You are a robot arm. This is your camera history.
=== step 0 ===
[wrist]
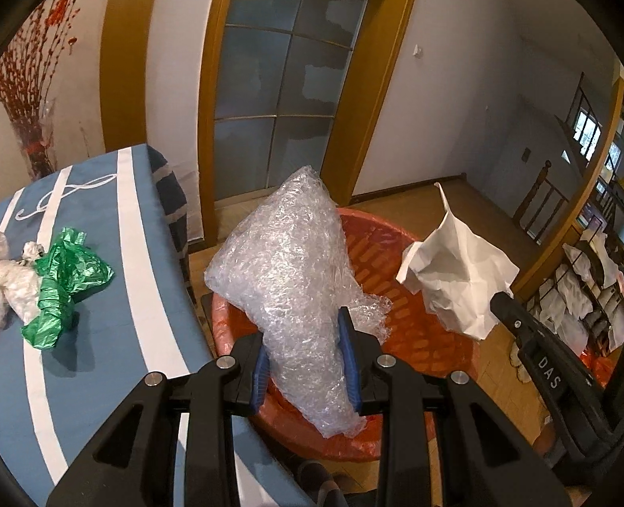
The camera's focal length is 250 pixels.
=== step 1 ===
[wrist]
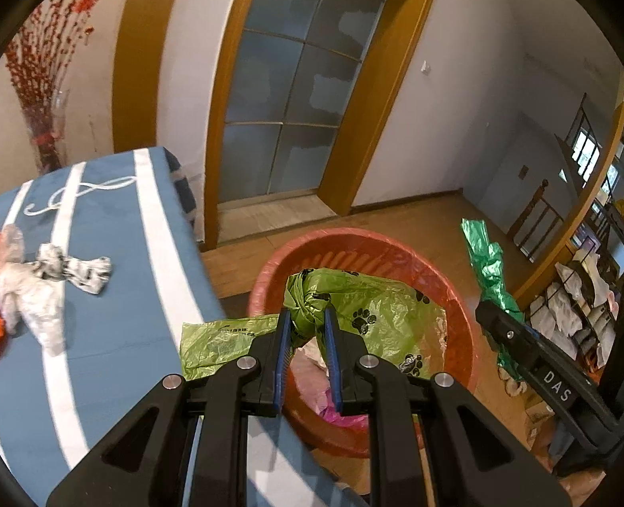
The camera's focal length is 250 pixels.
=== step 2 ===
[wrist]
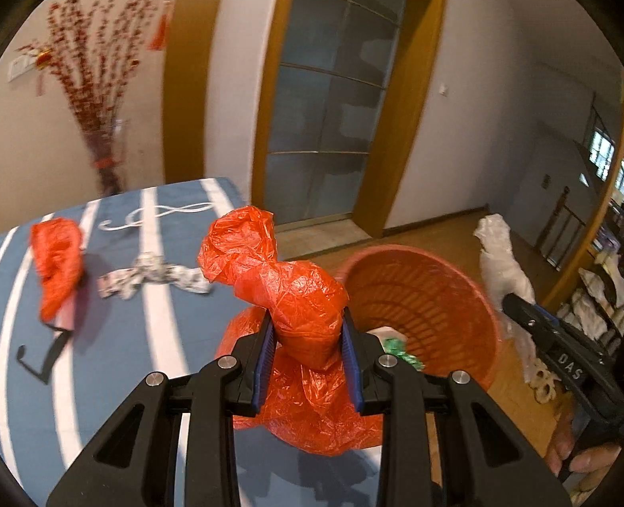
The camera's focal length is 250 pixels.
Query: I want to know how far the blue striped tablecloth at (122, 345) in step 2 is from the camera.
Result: roughly 0.171 m
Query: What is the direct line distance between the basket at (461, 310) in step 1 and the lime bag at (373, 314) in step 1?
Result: roughly 0.219 m
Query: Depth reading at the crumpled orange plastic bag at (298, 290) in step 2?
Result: roughly 0.104 m
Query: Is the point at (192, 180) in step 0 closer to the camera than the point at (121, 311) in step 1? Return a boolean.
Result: false
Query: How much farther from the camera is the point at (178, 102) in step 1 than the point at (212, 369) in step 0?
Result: 0.544 m
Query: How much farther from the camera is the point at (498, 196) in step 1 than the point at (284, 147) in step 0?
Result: 1.858 m
